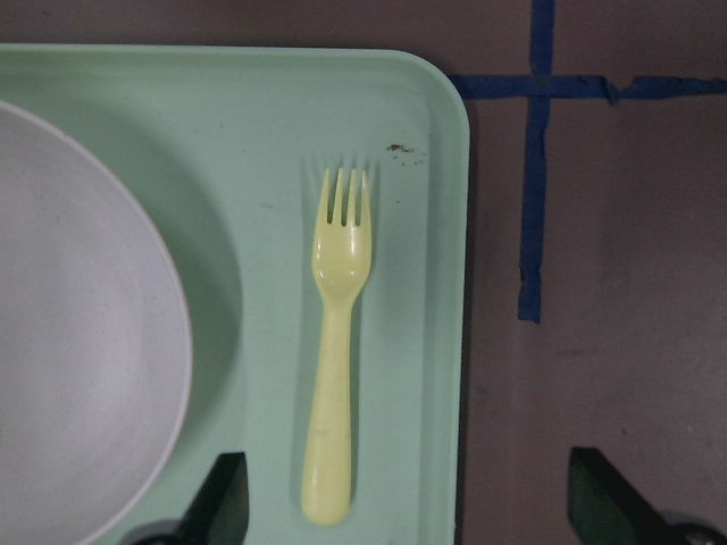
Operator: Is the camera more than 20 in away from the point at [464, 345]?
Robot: no
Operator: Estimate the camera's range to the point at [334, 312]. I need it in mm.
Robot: 228 mm
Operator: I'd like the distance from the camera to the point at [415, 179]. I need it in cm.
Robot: 22.9 cm
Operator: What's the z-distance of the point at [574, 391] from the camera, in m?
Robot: 0.242 m
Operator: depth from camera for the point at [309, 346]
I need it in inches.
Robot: 9.3 in
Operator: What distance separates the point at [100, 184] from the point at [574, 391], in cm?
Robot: 22.2 cm
